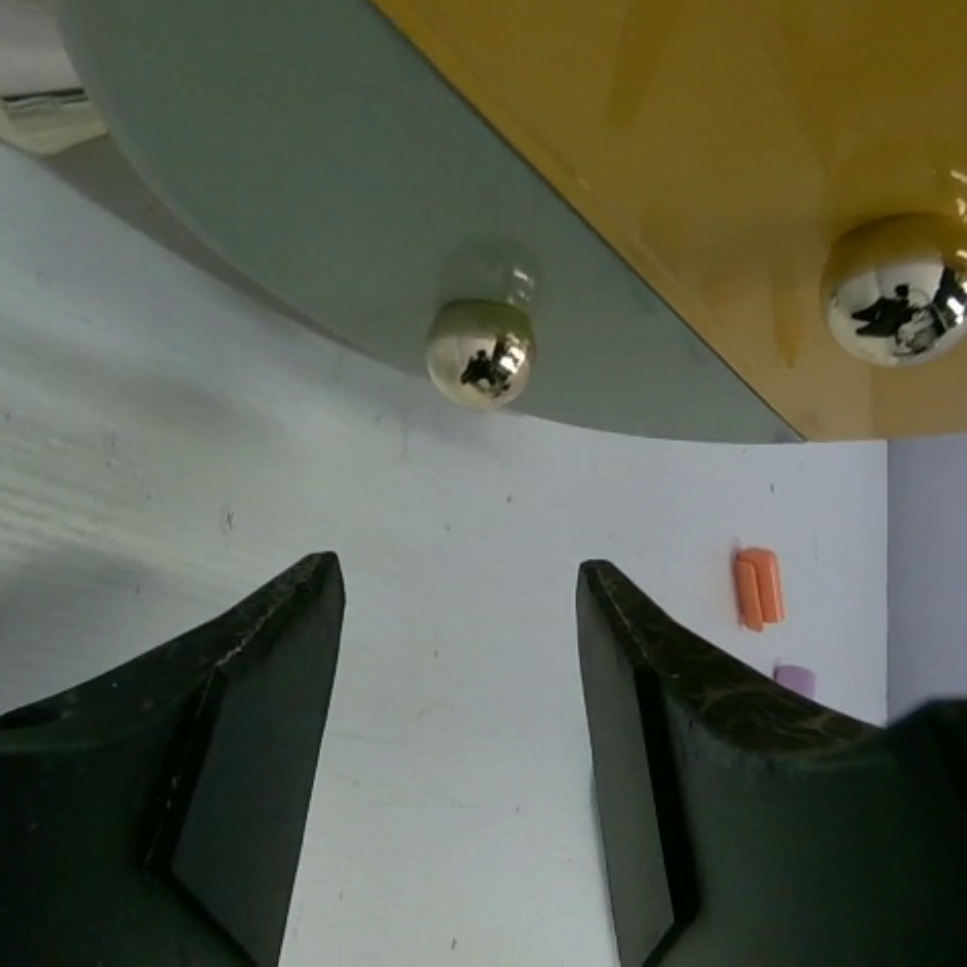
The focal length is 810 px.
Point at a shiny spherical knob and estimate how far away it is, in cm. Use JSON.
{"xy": [902, 277], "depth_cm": 11.5}
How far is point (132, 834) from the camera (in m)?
0.07
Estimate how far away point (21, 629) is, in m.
0.14
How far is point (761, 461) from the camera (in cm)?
49.7
